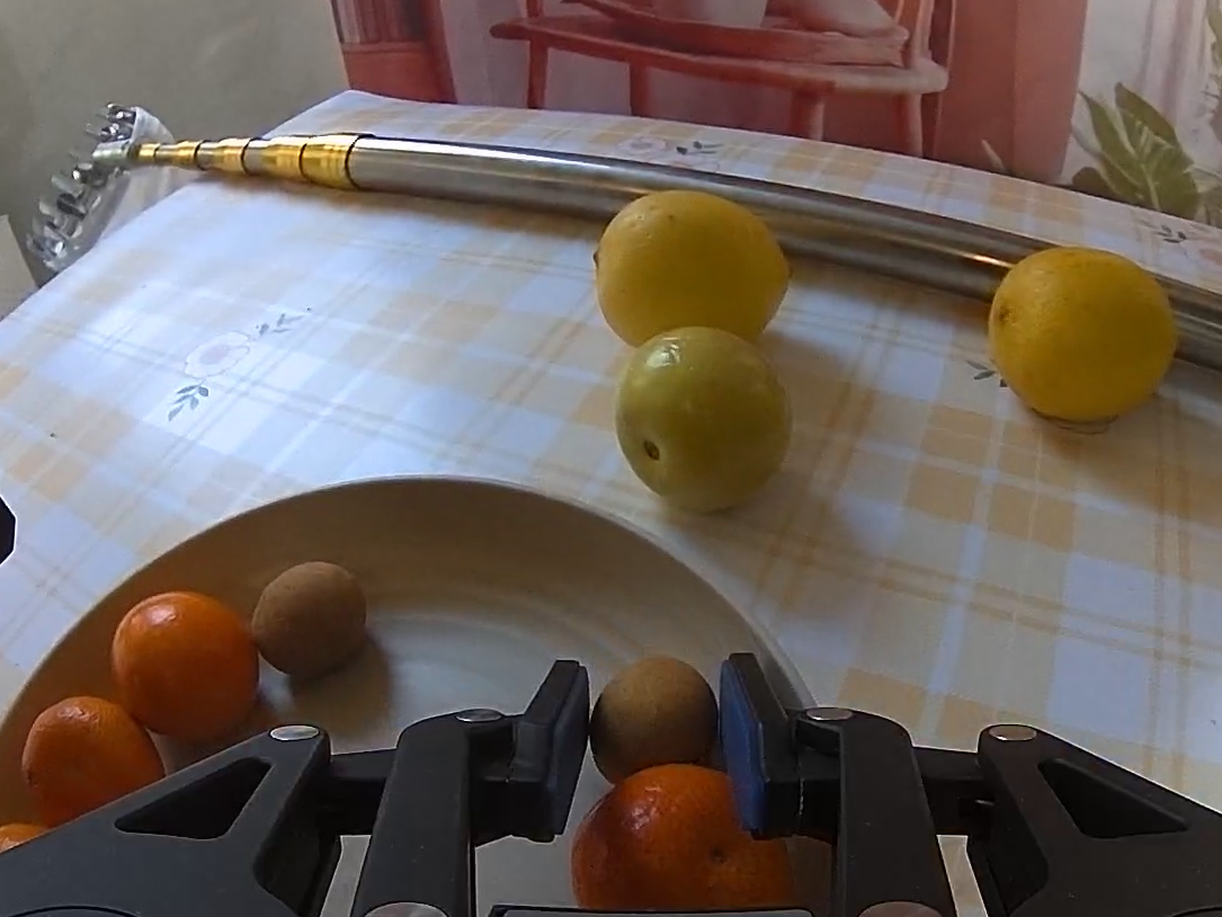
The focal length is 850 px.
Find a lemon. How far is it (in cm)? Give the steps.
Position in the image: (678, 259)
Edge pixels: (596, 270), (785, 261)
Apparent span = √((785 - 596)² + (270 - 261)²) = 189 px
True span ≈ 6.0 cm
Distance = focal length · true span / apparent span = 850 · 6.0 / 189 = 27.0 cm
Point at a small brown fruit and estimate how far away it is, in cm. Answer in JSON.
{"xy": [309, 625], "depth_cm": 18.2}
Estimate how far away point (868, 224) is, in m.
0.293
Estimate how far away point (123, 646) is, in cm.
16.2
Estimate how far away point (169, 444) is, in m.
0.271
